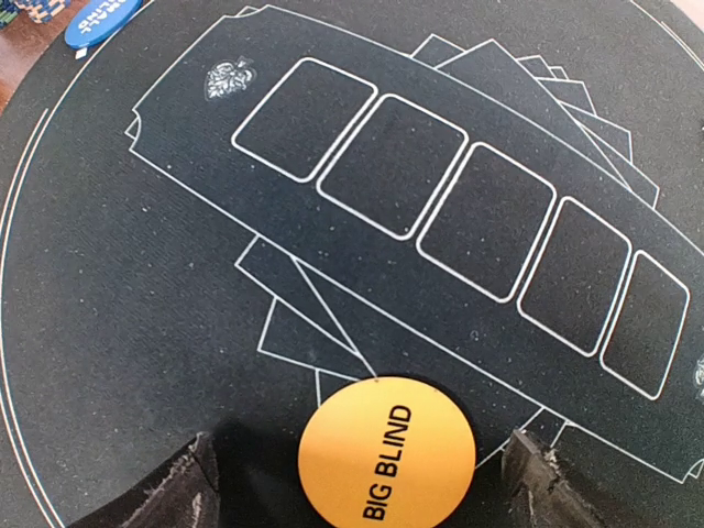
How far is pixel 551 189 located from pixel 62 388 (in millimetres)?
184

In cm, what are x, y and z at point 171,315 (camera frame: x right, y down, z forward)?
(-5.7, 1.7, 10.4)

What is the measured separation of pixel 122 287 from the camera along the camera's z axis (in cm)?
10.6

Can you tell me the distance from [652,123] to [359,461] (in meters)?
0.18

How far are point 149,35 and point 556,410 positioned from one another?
0.726 feet

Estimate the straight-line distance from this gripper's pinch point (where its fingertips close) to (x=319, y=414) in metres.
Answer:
0.02

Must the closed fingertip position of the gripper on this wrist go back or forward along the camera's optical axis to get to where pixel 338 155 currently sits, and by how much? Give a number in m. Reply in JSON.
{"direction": "forward", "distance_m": 0.024}

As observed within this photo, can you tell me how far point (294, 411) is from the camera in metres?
0.10

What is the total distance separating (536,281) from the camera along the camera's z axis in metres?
0.11

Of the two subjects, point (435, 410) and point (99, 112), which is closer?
point (435, 410)

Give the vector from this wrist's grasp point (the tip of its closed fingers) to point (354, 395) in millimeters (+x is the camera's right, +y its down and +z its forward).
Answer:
(-2, -18, 5)

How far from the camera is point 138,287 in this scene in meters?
0.11

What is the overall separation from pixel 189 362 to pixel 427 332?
0.07 metres

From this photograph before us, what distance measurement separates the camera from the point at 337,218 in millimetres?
111

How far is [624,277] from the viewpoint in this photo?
106mm

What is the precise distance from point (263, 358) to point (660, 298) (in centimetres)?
13.7

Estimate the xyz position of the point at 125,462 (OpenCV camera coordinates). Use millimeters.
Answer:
(-75, 65, 92)

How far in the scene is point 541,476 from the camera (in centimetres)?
6.9

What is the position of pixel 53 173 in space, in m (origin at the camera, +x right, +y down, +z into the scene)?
(-0.127, -0.037, 0.117)

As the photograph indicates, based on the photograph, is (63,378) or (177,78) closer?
(63,378)

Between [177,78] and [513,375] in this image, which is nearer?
[513,375]

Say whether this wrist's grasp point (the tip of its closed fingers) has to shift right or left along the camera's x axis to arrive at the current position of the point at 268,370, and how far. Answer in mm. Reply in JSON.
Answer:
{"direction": "left", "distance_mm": 27}

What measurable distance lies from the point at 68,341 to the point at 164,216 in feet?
0.19

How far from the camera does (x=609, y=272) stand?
0.350 feet

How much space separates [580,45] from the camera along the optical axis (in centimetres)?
13.1
